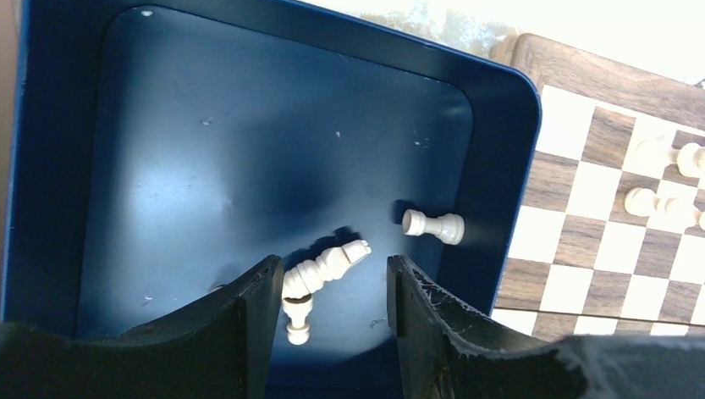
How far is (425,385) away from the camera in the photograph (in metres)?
0.082

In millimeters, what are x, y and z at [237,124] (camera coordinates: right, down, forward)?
(-56, -37, 177)

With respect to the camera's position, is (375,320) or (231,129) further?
(375,320)

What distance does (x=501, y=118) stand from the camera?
6.79 inches

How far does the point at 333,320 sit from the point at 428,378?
133 mm

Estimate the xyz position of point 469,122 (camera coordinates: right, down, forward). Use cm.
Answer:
(6.5, -4.3, 20.2)

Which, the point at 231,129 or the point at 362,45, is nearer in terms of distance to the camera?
the point at 362,45

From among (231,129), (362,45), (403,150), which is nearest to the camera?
(362,45)

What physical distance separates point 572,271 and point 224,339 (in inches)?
7.98

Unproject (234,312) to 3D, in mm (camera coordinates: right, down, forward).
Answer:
(-28, 27, 87)

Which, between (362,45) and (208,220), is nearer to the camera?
(362,45)

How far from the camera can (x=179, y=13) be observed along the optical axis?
16.3 centimetres

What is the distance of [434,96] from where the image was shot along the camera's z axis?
19.5 cm

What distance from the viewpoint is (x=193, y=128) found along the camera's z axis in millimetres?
173

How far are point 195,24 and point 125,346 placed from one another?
0.523ft

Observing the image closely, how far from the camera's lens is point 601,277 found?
0.214 meters

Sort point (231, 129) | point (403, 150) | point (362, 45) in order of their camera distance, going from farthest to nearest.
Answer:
point (403, 150) → point (231, 129) → point (362, 45)

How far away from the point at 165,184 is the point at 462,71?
5.82 inches

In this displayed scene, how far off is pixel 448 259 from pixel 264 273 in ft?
0.397

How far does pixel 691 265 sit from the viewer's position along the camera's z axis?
0.749 ft

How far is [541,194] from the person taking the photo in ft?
0.636

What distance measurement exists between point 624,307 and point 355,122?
20.3 cm

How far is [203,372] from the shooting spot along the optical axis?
6.9 cm
